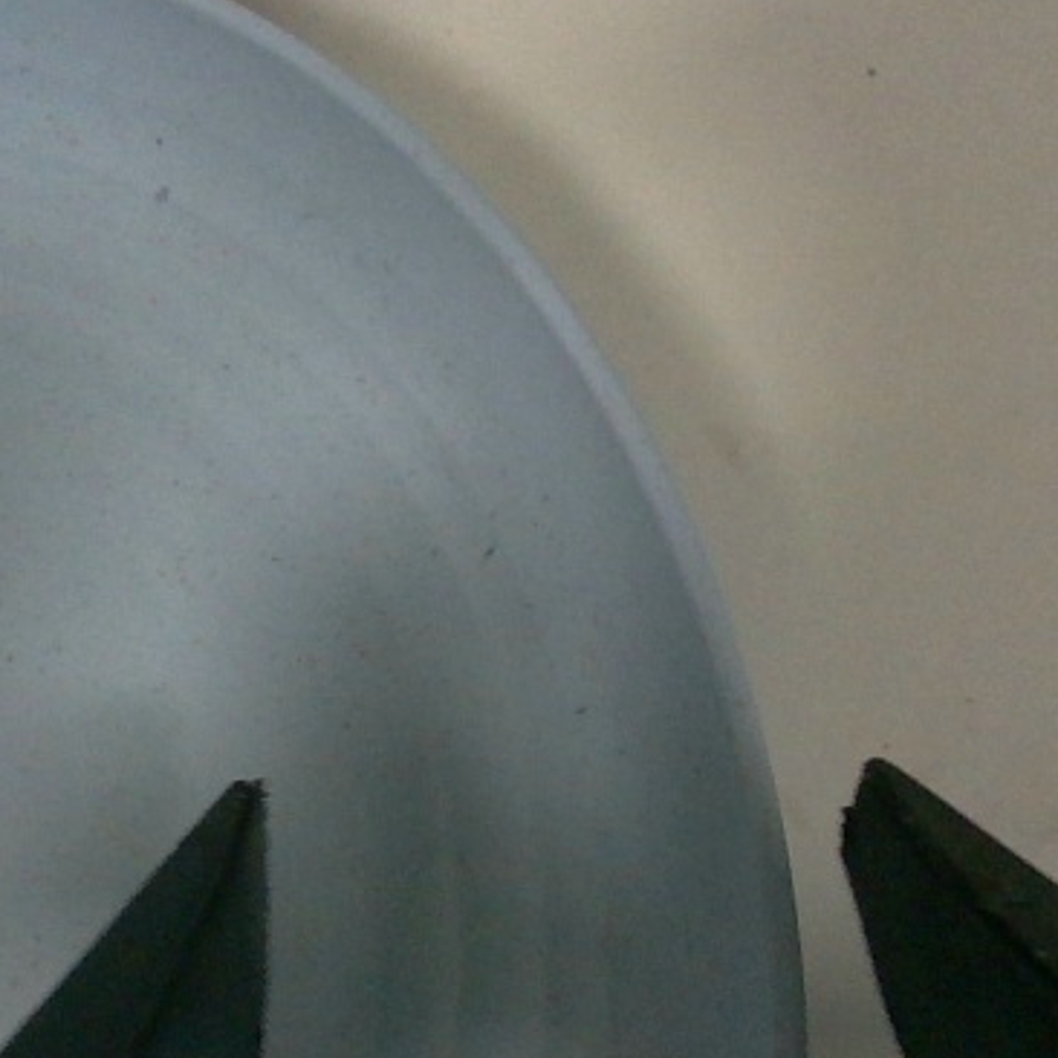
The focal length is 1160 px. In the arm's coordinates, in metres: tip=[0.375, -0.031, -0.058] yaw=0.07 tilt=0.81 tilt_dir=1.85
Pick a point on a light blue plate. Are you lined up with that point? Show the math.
Light blue plate: at (36, 423)
Spot straight below the gripper: (516, 800)
Gap right in the image ≈ -0.055 m
Gap up in the image ≈ 0.042 m
Image right, in the arm's axes = (cos(yaw), sin(yaw)) = (cos(0.07), sin(0.07)) = (0.998, 0.070)
Image up, in the arm's axes = (-sin(yaw), cos(yaw)) = (-0.070, 0.998)
Move = gap right × image right + gap up × image up = -0.055 × (0.998, 0.070) + 0.042 × (-0.070, 0.998) = (-0.058, 0.038) m
Target = tip + move = (0.375, -0.031) + (-0.058, 0.038) = (0.317, 0.007) m
Length of the move = √((-0.058)² + 0.038²) = 0.069 m
Lined up (within 0.02 m)? 0.069 ≥ 0.02, so no
